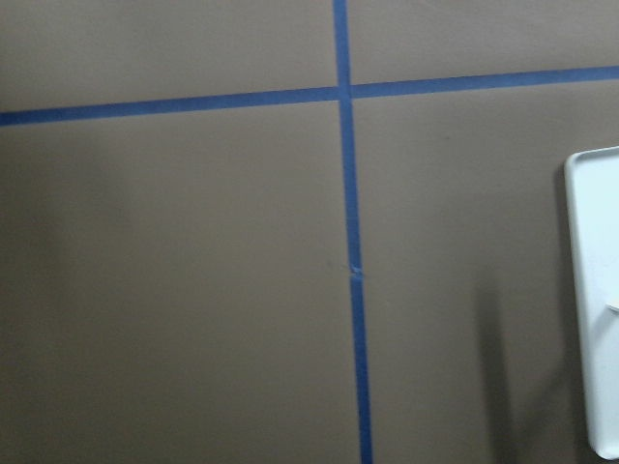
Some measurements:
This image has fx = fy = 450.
Pixel column 389, row 391 sits 14 inches from the camera.
The 3D distance between pixel column 389, row 391 and pixel column 249, row 303 comes to 5 inches.
The z-distance from the camera to pixel column 212, row 64 is 13 inches.
The distance from the camera to pixel column 249, row 303 is 13 inches.
Straight-line distance, pixel column 348, row 245 to pixel column 317, row 423: 6 inches.
